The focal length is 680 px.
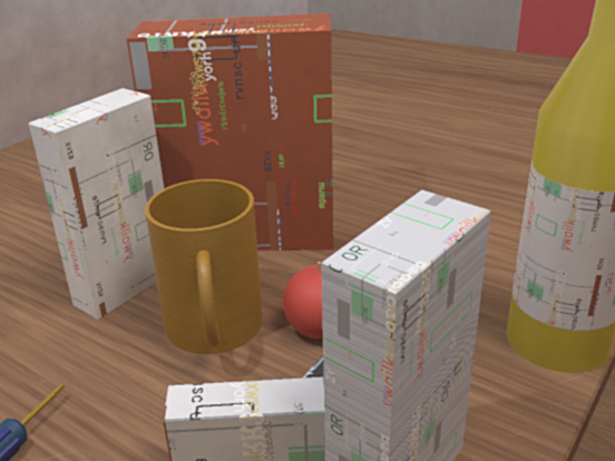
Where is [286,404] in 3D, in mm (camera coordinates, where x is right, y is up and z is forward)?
(-12, -101, 396)

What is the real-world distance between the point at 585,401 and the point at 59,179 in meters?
0.419

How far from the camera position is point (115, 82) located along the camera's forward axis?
1.050 m

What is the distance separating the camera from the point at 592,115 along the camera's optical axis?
1.386ft

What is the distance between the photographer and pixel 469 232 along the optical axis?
34.8 centimetres

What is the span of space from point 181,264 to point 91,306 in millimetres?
128

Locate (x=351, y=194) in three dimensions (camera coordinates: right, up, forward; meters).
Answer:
(0.049, 0.041, 0.768)

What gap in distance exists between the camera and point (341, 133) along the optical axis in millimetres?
922

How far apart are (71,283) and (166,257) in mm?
131

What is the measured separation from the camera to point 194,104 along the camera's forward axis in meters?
0.593

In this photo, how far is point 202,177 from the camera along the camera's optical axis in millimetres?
629

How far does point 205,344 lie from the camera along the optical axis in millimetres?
534

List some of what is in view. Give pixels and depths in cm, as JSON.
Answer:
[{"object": "box", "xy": [247, 433], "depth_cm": 39.6}, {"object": "mug", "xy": [205, 252], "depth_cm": 48.6}]

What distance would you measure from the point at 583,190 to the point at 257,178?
290mm

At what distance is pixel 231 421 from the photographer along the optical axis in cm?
39.0
